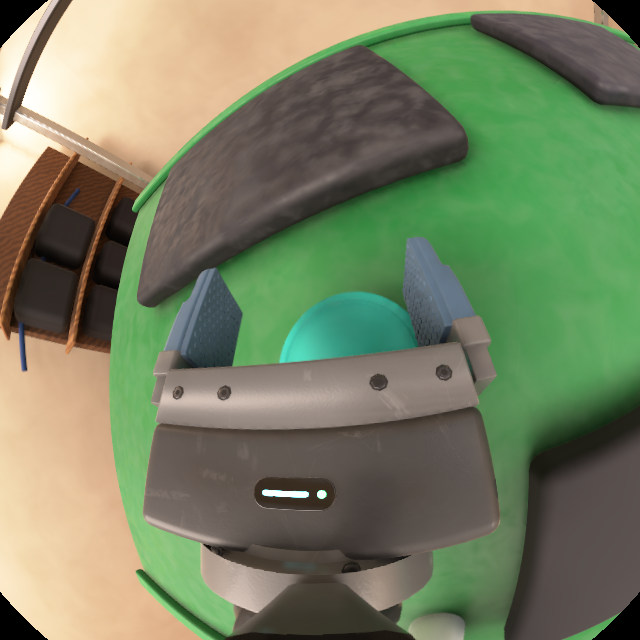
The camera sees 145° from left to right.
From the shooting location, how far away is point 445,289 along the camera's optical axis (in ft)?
0.28

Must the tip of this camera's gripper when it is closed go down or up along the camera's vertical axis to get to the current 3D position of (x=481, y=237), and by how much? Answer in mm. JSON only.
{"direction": "up", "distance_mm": 49}

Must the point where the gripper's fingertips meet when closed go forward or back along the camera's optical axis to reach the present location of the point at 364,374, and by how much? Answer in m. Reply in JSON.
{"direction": "back", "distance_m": 0.065}

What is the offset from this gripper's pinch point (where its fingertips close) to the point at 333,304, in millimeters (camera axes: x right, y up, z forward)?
(12, -11, 39)

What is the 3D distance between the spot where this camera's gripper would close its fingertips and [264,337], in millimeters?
153

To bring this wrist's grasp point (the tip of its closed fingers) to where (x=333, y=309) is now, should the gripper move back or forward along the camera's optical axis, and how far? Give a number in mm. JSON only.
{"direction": "forward", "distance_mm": 39}

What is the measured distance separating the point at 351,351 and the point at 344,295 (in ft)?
0.12

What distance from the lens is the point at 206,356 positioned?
0.10 metres

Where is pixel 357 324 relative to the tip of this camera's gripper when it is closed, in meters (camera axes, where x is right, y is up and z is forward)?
(0.027, -0.024, 0.028)

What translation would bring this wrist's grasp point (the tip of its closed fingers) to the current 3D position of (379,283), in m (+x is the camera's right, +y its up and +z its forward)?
(0.055, 0.011, 0.087)

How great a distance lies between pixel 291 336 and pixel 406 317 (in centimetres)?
8.0

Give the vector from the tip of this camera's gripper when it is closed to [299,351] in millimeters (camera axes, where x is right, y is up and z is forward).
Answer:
(-11, -43, 44)

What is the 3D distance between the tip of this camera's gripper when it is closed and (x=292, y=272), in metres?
0.14

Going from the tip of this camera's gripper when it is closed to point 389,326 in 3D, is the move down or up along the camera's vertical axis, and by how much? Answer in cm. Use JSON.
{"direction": "down", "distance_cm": 2.5}

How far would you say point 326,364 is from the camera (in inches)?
2.68

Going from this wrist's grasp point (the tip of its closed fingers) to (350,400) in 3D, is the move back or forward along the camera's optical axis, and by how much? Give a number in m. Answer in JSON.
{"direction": "back", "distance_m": 0.069}

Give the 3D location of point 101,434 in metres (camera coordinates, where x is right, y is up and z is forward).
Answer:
(-1.391, -0.729, 1.066)

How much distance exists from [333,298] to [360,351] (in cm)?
4.0

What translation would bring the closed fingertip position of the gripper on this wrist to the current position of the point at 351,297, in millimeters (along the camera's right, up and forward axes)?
(23, -7, 32)

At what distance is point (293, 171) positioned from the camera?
0.767 feet
